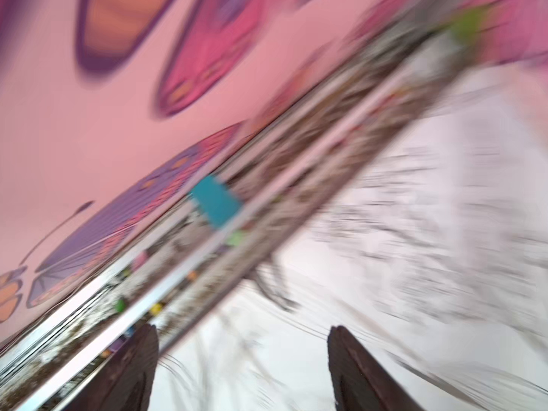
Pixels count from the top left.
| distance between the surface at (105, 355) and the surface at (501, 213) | 37 cm. |
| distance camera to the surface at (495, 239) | 26 cm. |
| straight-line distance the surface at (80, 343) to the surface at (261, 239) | 17 cm. |
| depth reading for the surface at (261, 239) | 22 cm. |
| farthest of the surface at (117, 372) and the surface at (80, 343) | The surface at (80, 343). |
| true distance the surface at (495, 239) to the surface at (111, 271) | 35 cm. |
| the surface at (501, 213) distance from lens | 27 cm. |
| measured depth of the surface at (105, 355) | 19 cm. |
